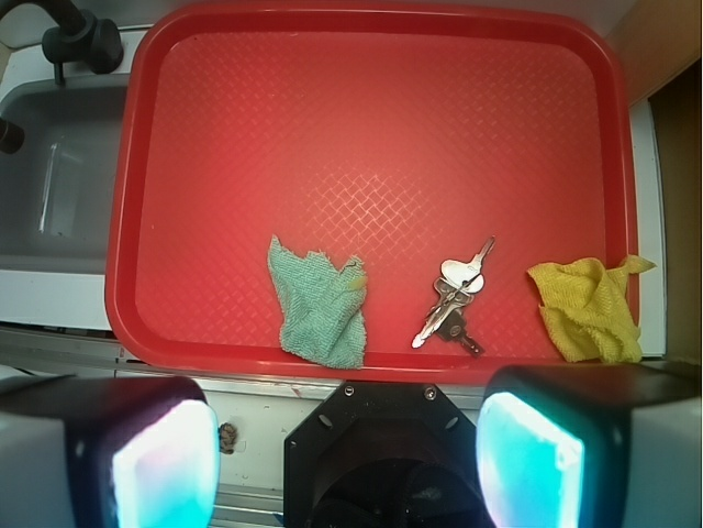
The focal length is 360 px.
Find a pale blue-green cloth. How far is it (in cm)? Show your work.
Pixel: (319, 301)
Endpoints: (317, 252), (317, 363)
Size in the image = 363 - 252 = 111 px
True size ≈ 8.4 cm
Depth = focal length × true size / size in the image = 360 × 8.4 / 111 = 27.2 cm
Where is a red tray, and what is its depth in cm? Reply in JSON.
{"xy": [375, 121], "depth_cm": 29.8}
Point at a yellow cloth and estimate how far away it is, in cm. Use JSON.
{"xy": [587, 306], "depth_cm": 25.5}
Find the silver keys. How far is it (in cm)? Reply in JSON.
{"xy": [453, 295], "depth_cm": 27.9}
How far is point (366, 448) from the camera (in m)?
0.221
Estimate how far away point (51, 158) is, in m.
0.324
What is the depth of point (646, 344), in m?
0.282
